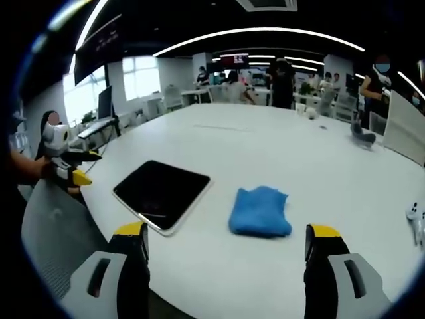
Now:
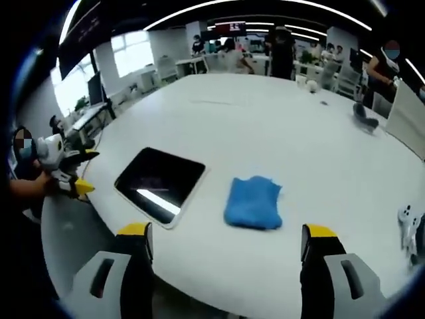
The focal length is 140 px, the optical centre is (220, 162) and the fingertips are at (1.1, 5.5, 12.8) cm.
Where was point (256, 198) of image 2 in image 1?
[262, 206]
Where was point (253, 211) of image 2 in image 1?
[259, 217]
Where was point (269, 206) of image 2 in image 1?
[276, 213]
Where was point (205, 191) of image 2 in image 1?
[208, 203]
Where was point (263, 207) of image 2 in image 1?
[270, 214]
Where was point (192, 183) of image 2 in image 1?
[195, 194]
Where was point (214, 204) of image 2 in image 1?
[217, 214]
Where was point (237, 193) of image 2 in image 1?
[242, 202]
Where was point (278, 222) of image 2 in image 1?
[287, 228]
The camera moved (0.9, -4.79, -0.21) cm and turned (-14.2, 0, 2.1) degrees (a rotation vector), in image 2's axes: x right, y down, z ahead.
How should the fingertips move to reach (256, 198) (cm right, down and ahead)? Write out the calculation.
In image 1: (262, 206)
Lens distortion: small
Without the rotation = (262, 206) rotated by (14.2, 0, -2.1) degrees = (261, 168)
Shift in y = 168 - 198 = -30 px
Pixels from centre = 168 - 162 = 6 px
Depth = (focal length * move down - pixels from centre * move ahead) / shift = (140 * (-4.79) - 6 * (-0.21)) / (-30) = (-670.6 - (-1.26)) / (-30) = -669.34 / (-30) = 22.3 cm
Right of the camera: about 5.9 cm
Down from the camera: about 6.1 cm
Offset = (right, down, depth) - fingertips = (5.9, 6.1, 22.3) - (1.1, 5.5, 12.8) = (4.8, 0.6, 9.5) cm
Between the fingers? no
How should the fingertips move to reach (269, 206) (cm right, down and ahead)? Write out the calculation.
In image 1: (276, 213)
Lens distortion: small
Without the rotation = (276, 213) rotated by (14.2, 0, -2.1) degrees = (274, 174)
Shift in y = 174 - 206 = -32 px
Pixels from centre = 174 - 162 = 12 px
Depth = (focal length * move down - pixels from centre * move ahead) / shift = (140 * (-4.79) - 12 * (-0.21)) / (-32) = (-670.6 - (-2.52)) / (-32) = -668.08 / (-32) = 20.9 cm
Right of the camera: about 8.0 cm
Down from the camera: about 7.2 cm
Offset = (right, down, depth) - fingertips = (8.0, 7.2, 20.9) - (1.1, 5.5, 12.8) = (6.9, 1.7, 8.1) cm
Between the fingers? no
